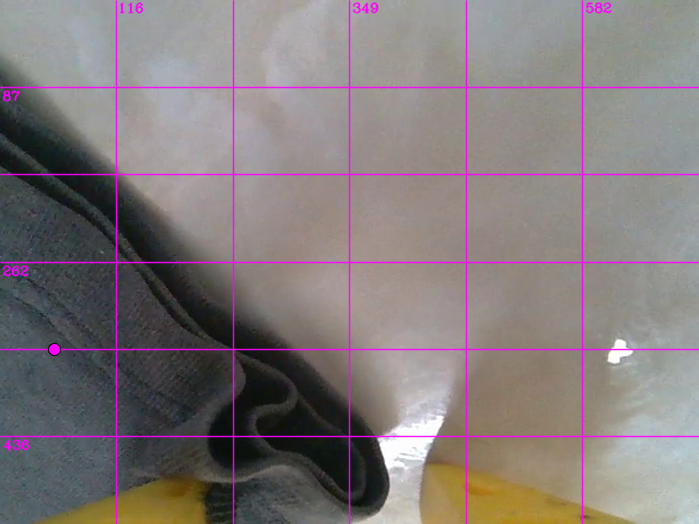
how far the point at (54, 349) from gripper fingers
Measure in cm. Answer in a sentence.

The Euclidean distance from the gripper fingertips to the point at (54, 349) is 5.6 cm.

